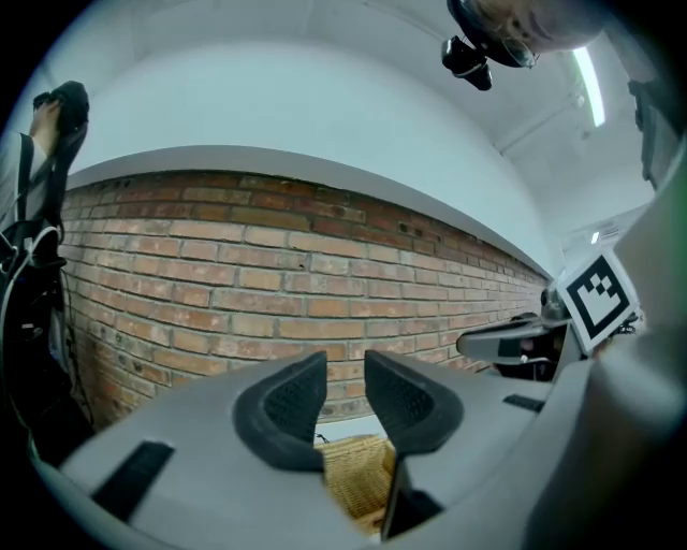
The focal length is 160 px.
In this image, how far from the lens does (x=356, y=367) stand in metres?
0.414

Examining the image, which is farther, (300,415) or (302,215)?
(302,215)

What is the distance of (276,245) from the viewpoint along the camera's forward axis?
41.0 cm

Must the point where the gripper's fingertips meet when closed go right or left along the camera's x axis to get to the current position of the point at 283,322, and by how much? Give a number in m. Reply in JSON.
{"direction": "left", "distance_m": 0.156}

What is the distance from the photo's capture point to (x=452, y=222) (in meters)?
0.571

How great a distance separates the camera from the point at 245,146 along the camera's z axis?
0.283 metres

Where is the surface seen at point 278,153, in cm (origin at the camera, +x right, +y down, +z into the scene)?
(-15.2, -28.3, 31.5)

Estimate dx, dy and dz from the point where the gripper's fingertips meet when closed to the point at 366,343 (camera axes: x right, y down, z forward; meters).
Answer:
(0.057, 0.144, 0.326)

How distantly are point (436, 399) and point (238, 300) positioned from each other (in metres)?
0.427

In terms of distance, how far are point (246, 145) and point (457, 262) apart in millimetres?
841

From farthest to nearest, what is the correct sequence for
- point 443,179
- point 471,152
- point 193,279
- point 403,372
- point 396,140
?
point 471,152, point 443,179, point 396,140, point 193,279, point 403,372

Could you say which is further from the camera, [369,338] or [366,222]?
[366,222]

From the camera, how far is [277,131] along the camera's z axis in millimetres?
310

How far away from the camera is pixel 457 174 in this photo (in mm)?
540

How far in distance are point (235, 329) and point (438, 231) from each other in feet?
2.576

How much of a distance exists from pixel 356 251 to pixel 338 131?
1.161 feet

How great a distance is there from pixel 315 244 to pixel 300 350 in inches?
11.23

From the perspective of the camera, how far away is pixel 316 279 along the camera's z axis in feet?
1.403

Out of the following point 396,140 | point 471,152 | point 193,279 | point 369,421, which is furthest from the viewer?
point 471,152

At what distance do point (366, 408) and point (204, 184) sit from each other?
832mm

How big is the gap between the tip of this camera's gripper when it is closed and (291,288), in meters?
0.326

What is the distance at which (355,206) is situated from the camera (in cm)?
50.8

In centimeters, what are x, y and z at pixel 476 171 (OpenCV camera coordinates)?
(71.0, -54.8, 64.0)

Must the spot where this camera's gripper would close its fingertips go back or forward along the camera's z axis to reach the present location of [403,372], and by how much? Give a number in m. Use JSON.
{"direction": "back", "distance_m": 0.041}

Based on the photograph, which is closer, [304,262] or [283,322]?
[283,322]

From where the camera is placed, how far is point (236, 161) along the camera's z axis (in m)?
0.325

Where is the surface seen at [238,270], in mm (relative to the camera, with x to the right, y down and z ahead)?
(-265, -8, 370)
